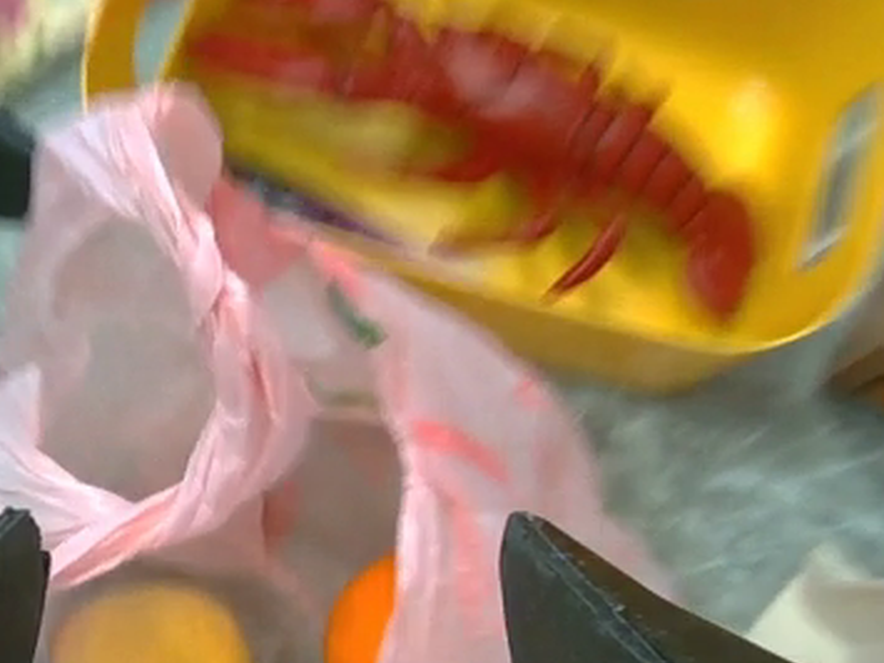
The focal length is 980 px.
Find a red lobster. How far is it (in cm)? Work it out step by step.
Location: (536, 115)
Endpoints: (203, 30), (753, 228)
Span in the image = sqrt((753 - 203)^2 + (228 - 30)^2) = 585 px
Physical span: about 26.7 cm
Depth = focal length * physical span / span in the image = 980 * 26.7 / 585 = 44.7 cm
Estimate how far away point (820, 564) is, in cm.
42.8
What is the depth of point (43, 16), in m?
0.53
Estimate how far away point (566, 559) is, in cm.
12.3
